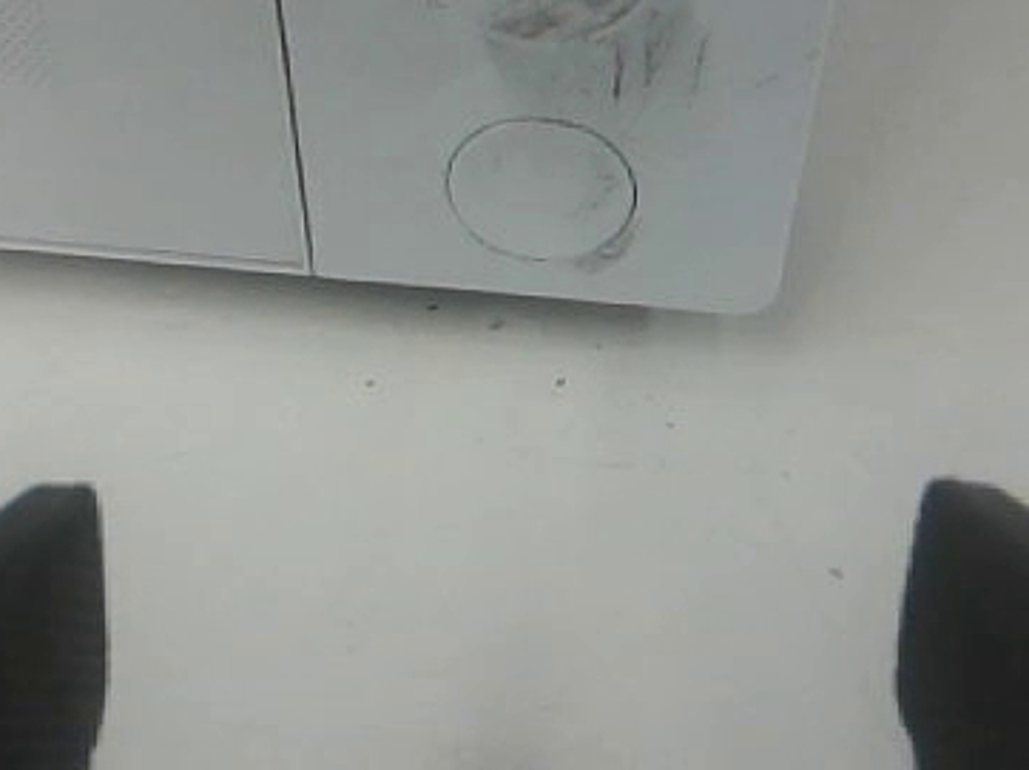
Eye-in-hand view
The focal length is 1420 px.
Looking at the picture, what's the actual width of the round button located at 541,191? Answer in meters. About 0.035 meters
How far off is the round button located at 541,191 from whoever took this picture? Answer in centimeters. About 26.4 centimeters
